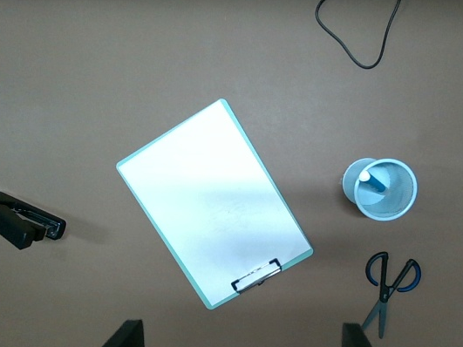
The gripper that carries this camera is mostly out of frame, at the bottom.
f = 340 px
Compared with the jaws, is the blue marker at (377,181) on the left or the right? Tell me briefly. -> Confirmed: right.
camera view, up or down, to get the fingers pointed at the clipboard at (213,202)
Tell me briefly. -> Shift up.
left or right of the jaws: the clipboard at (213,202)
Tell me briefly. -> Hmm, left.
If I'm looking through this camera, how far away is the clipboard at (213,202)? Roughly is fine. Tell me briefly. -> About 59cm from the camera.
